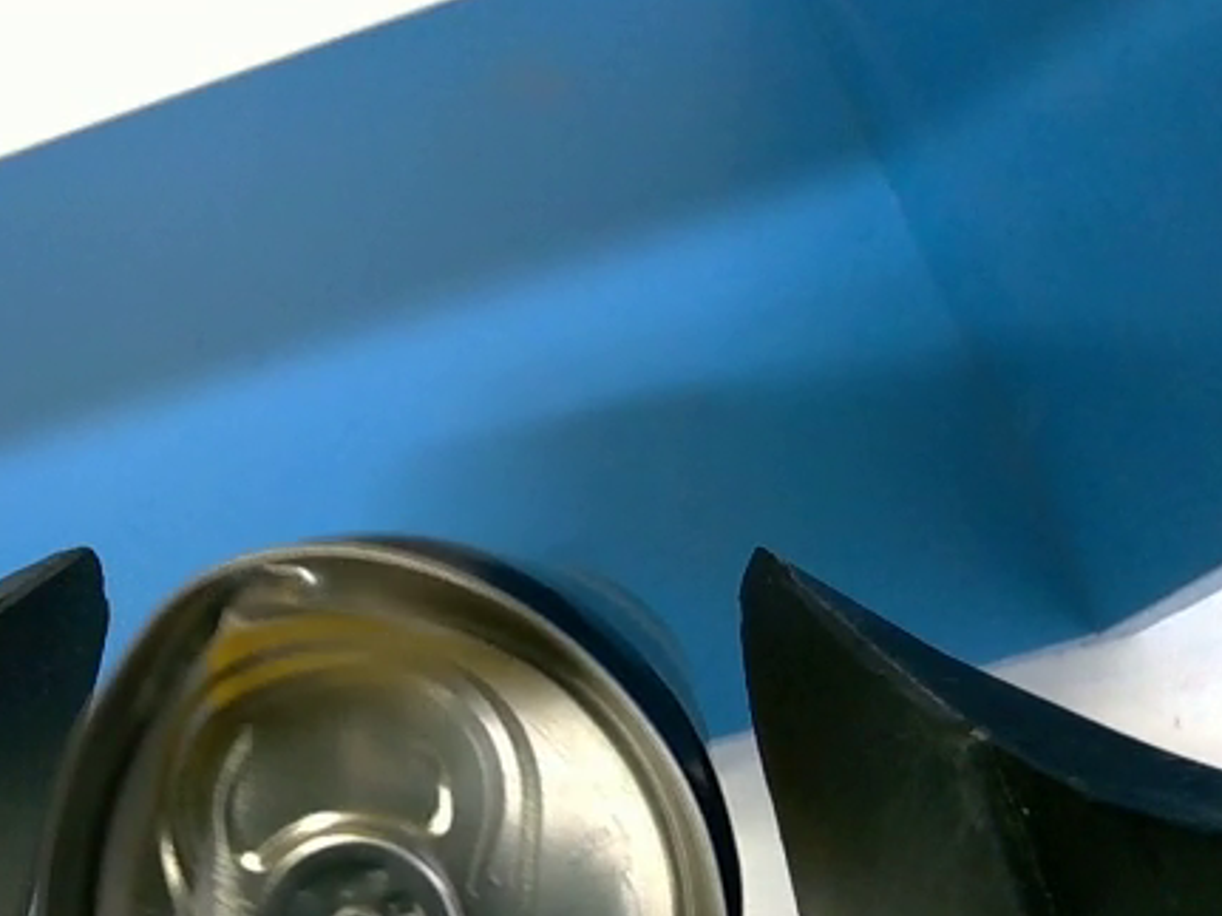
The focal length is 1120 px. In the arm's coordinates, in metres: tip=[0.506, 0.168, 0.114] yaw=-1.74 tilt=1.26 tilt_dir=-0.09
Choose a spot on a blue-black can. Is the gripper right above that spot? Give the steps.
Blue-black can: at (381, 877)
Where the gripper would land: (525, 682)
Gap right in the image ≈ 0.005 m (as if seen from straight overhead; perspective puts the point's pixel left of the landing spot)
Gap up in the image ≈ -0.037 m
Image right, in the arm's axes = (cos(yaw), sin(yaw)) = (cos(-1.74), sin(-1.74)) = (-0.168, -0.986)
Image up, in the arm's axes = (-sin(yaw), cos(yaw)) = (0.986, -0.168)
Move = gap right × image right + gap up × image up = 0.005 × (-0.168, -0.986) + (-0.037) × (0.986, -0.168) = (-0.037, 0.001) m
Target = tip + move = (0.506, 0.168) + (-0.037, 0.001) = (0.469, 0.169) m
Length of the move = √((-0.037)² + 0.001²) = 0.037 m
Lined up (within 0.02 m)? 0.037 ≥ 0.02, so no
